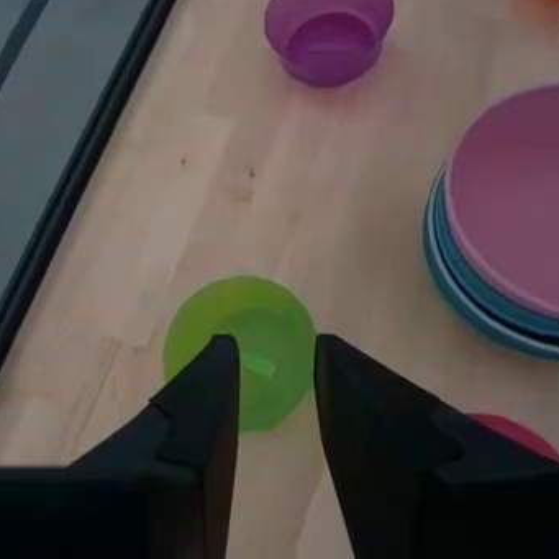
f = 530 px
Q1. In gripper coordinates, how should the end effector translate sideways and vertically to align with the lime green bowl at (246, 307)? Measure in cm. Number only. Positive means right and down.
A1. [-0.1, 12.8]

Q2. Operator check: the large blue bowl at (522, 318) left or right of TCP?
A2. right

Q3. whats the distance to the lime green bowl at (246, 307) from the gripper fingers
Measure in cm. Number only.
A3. 34.0

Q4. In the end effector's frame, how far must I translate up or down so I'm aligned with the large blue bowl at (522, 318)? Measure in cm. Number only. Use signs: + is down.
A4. 7.7

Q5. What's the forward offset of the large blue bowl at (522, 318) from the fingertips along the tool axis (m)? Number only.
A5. 0.183

